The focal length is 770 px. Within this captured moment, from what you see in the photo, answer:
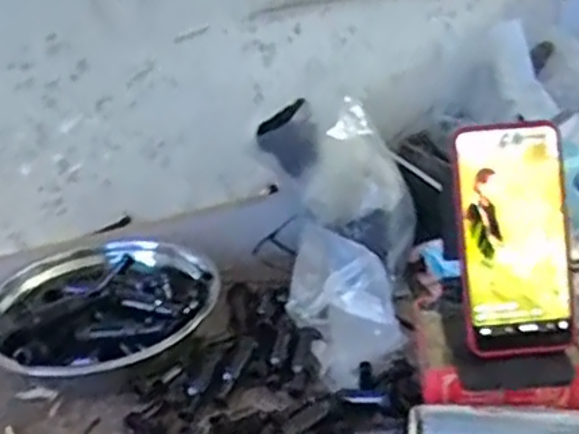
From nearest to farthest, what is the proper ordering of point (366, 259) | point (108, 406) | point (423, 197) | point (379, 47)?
point (108, 406)
point (366, 259)
point (423, 197)
point (379, 47)

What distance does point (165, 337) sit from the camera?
24.52 inches

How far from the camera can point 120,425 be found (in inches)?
23.93

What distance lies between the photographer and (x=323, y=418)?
0.561 metres

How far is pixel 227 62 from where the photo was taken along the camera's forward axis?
0.794 metres

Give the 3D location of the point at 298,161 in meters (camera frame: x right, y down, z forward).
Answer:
(0.009, -0.051, 0.704)

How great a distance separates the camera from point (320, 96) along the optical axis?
870 millimetres

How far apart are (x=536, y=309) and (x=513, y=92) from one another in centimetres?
34.7

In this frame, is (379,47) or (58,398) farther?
(379,47)

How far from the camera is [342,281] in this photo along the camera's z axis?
2.274ft

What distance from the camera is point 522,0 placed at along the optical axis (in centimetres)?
89.1

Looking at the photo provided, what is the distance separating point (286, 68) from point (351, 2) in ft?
0.349

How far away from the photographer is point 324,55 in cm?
85.4

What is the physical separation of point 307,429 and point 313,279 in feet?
0.579

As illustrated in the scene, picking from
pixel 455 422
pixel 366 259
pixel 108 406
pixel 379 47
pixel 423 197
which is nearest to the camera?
pixel 455 422

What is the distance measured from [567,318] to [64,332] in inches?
14.93

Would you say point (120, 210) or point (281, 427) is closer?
point (281, 427)

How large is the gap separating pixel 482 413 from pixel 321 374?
15.0 centimetres

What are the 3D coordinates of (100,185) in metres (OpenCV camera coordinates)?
(-0.192, -0.032, 0.797)

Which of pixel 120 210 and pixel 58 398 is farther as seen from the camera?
pixel 120 210

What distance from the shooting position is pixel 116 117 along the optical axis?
2.571 feet

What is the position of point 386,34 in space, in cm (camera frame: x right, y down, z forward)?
(11.0, -20.7, 87.3)
